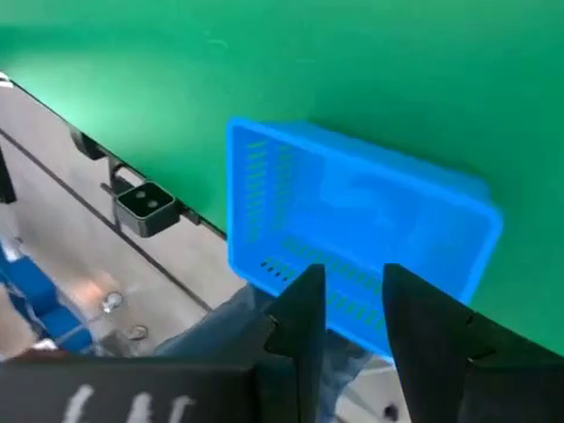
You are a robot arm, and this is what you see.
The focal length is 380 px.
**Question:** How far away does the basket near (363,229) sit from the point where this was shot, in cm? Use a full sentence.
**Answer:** The distance between the lens and the basket near (363,229) is 26.4 cm.

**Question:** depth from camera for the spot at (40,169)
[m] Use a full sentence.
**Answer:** The z-distance from the camera to the spot at (40,169) is 3.033 m.

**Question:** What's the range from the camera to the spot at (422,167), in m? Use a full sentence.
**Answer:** The spot at (422,167) lies at roughly 0.199 m from the camera.

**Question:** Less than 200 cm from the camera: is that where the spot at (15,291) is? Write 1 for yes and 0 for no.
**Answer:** 0

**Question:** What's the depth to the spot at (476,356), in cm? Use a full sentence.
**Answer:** Relative to the camera, the spot at (476,356) sits at a depth of 5.6 cm.

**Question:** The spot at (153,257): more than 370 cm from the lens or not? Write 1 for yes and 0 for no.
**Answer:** 0

